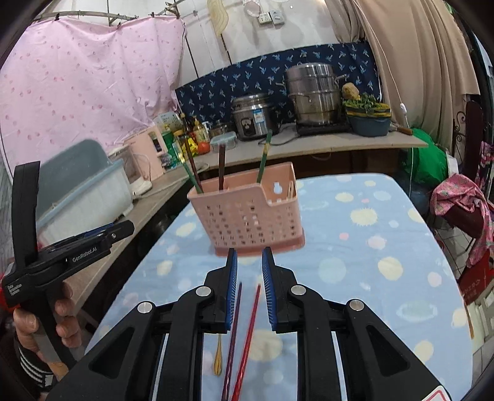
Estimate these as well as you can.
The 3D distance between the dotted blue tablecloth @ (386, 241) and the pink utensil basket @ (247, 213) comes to 26.3 cm.
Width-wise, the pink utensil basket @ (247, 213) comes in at 17.7 cm.
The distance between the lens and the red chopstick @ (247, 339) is 22.1 cm.
